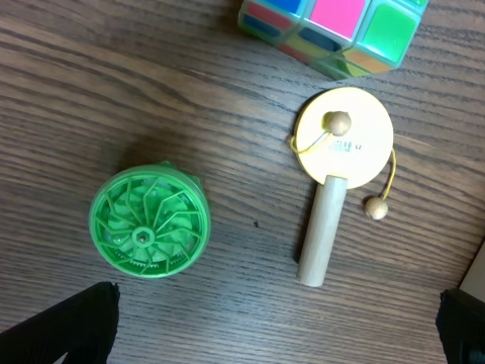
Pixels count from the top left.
> Asked to hand over the left-hand one of the two as seen in the picture, which would you give, the green ribbed toy or the pastel puzzle cube located at (x=347, y=35)?
the green ribbed toy
> With the origin at the pastel puzzle cube located at (x=347, y=35) and x increasing to the right in the image, is the green ribbed toy's x coordinate positive or negative?
negative
